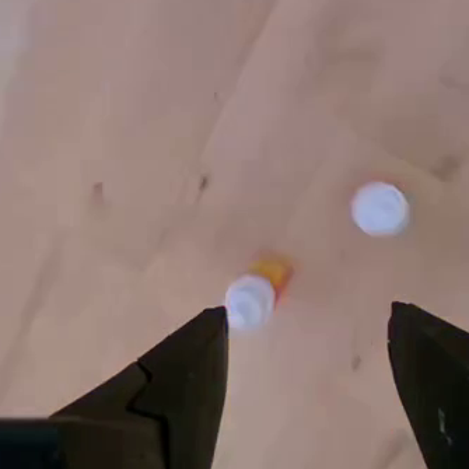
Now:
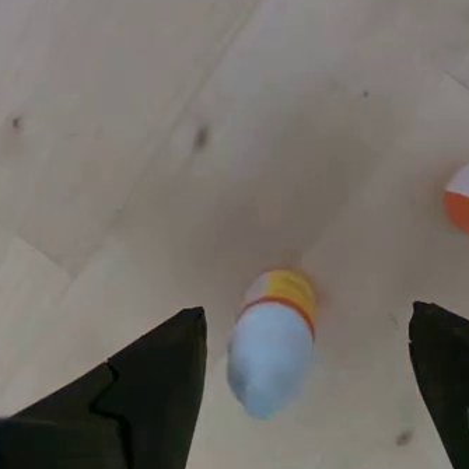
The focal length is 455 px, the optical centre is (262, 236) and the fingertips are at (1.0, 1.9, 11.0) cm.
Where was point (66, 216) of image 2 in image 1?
[132, 239]
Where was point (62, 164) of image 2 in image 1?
[126, 209]
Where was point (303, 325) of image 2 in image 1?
[273, 293]
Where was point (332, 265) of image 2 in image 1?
[294, 248]
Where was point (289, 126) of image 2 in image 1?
[255, 169]
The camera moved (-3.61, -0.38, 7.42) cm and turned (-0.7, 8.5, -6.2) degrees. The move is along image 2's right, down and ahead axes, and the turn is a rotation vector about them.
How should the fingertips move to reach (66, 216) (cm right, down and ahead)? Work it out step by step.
Same point in image 1: (132, 239)
Lens distortion: small, but there's too little parallax to triangulate reliably
Depth ≈ 13.1 cm
Right of the camera = (x - centre x) · depth / focal length = (66 - 262) · 13.1 / 455 = -5.6 cm
Down from the camera = (y - centre y) · depth / focal length = (216 - 236) · 13.1 / 455 = -0.6 cm
Offset = (right, down, depth) - fingertips = (-5.6, -0.6, 13.1) - (1.0, 1.9, 11.0) = (-6.6, -2.5, 2.1) cm
Between the fingers? no
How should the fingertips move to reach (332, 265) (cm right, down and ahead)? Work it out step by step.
Same point in image 1: (294, 248)
Lens distortion: small
Without the rotation = (294, 248) rotated by (0.7, -8.5, 6.2) degrees = (225, 242)
Disparity in x = 225 - 332 = -107 px
Pixels from centre = 225 - 262 = -37 px
Depth = (focal length · move right - pixels from centre · move ahead) / disparity = (455 · (-3.61) - (-37) · 7.42) / (-107) = (-1642.55 - (-274.54)) / (-107) = -1368.01 / (-107) = 12.8 cm
Right of the camera = (x - centre x) · depth / focal length = (332 - 262) · 12.8 / 455 = 2.0 cm
Down from the camera = (y - centre y) · depth / focal length = (265 - 236) · 12.8 / 455 = 0.8 cm
Offset = (right, down, depth) - fingertips = (2.0, 0.8, 12.8) - (1.0, 1.9, 11.0) = (1.0, -1.1, 1.8) cm
Between the fingers? no
